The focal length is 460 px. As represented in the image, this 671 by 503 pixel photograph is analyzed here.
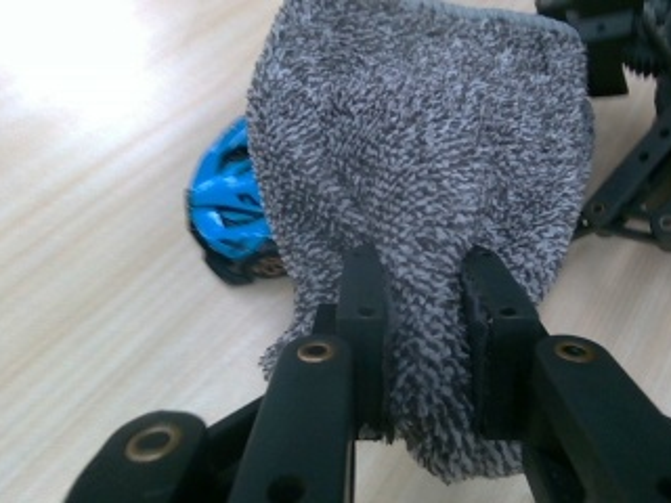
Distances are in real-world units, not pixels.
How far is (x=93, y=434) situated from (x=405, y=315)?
128 millimetres

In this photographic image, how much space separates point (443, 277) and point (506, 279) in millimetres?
14

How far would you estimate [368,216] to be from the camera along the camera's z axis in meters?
0.107

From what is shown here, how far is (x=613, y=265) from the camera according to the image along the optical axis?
197 mm

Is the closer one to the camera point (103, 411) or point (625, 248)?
point (103, 411)

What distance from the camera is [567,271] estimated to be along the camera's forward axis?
0.194 metres

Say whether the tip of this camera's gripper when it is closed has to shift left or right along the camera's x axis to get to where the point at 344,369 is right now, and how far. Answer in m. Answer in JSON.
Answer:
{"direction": "left", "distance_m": 0.018}

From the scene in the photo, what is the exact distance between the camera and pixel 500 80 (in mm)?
139

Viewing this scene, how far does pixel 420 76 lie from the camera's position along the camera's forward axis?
0.457 ft

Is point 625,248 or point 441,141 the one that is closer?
point 441,141

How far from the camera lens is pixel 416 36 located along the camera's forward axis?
0.154m

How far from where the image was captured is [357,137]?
12.4cm

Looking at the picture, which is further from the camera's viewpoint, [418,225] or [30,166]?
[30,166]

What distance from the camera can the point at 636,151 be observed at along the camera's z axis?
0.500 feet

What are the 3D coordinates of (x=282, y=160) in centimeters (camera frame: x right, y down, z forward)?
(-1.4, -2.4, 12.2)

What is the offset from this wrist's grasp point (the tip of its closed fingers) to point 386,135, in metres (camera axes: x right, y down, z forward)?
(-0.005, -0.039, 0.011)

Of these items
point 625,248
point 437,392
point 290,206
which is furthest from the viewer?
point 625,248

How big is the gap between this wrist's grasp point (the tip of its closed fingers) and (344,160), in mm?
36

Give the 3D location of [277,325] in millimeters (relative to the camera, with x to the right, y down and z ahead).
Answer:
(-22, 29, 180)

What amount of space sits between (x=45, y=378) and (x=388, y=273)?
0.141 metres

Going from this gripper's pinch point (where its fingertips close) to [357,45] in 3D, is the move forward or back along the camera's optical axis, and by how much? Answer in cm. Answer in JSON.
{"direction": "forward", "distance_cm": 3.8}

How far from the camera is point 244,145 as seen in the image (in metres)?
0.192

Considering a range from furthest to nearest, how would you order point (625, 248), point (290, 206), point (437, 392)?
point (625, 248)
point (290, 206)
point (437, 392)

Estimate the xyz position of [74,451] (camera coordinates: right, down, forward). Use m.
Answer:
(-0.087, 0.067, 0.158)

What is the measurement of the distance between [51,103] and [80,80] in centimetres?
1.8

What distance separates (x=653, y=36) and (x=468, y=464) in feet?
0.550

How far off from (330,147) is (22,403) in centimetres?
14.0
